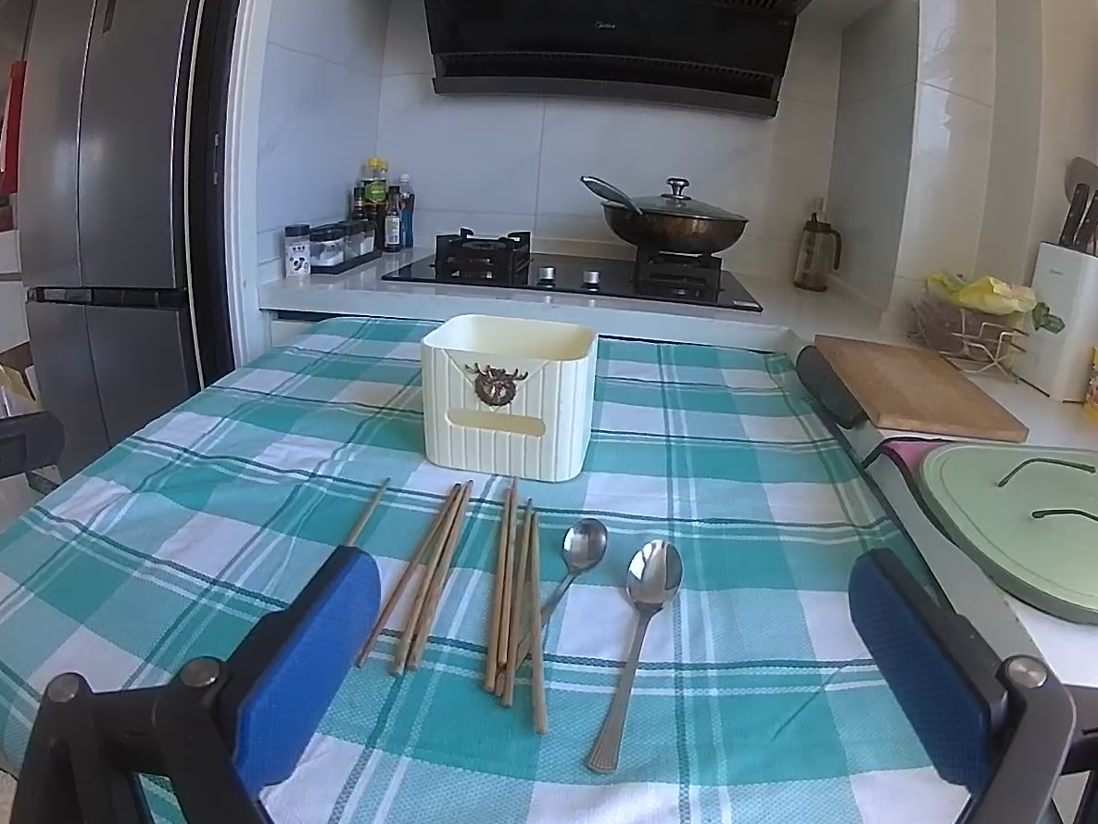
A gripper sweeps horizontally across the image from the left edge to the right edge. Which does it pass first, the wok or the green lid?
Answer:
the wok
Of the green lid and the wok, is the wok the one that isn't nearer the camera?
Answer:
yes
Tapping the green lid on its left edge sends it which way, toward the centre or away from the centre of the image?
Answer:
away from the centre
